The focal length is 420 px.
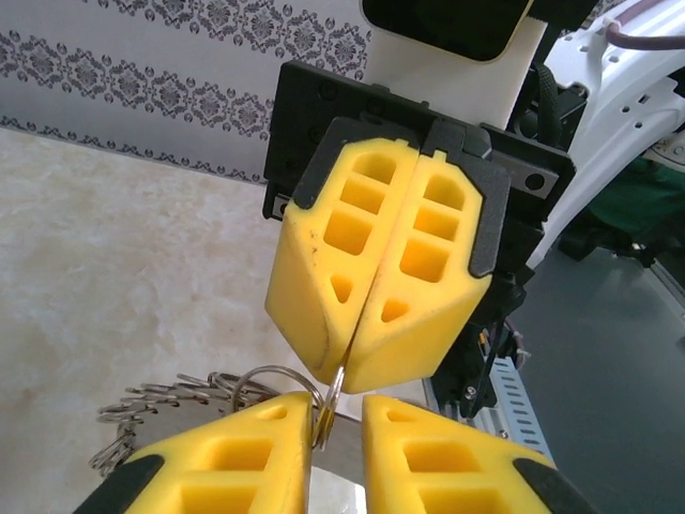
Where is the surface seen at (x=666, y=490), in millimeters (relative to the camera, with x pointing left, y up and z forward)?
(-348, -242, 439)

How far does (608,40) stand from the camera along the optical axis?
275 millimetres

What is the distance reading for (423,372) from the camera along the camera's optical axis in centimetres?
10.5

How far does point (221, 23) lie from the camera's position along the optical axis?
575 mm

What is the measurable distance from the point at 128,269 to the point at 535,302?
553 millimetres

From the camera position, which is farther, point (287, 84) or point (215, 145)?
point (215, 145)

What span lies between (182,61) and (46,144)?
22.3 centimetres

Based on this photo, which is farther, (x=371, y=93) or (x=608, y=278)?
(x=608, y=278)

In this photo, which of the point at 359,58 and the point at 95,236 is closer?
the point at 95,236

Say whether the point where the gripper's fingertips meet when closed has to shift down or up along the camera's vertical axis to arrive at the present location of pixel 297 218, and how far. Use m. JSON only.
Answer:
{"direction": "up", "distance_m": 0.044}

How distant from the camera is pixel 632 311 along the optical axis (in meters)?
0.682

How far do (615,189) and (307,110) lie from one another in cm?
81.6

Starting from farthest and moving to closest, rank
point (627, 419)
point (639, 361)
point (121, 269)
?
point (639, 361)
point (627, 419)
point (121, 269)

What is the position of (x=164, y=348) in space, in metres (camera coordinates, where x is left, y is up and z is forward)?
(0.163, -0.084, 0.401)

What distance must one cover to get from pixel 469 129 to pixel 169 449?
0.117m

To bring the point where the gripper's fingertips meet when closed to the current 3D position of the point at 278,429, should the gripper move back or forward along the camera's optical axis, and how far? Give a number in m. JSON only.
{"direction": "back", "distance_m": 0.021}

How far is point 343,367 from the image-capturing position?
0.085 meters

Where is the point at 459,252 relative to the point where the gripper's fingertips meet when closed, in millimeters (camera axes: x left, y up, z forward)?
(-28, 36, 5)

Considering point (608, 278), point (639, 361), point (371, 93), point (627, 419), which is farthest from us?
point (608, 278)

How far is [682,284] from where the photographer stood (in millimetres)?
793

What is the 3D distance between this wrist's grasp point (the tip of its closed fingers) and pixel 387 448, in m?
0.028

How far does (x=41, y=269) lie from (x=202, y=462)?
1.503ft

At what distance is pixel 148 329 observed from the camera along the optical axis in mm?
412

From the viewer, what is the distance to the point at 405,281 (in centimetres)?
9.2

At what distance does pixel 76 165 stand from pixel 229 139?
0.739ft

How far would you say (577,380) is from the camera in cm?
52.5

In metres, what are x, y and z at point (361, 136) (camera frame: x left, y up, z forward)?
(-0.007, 0.034, 0.116)
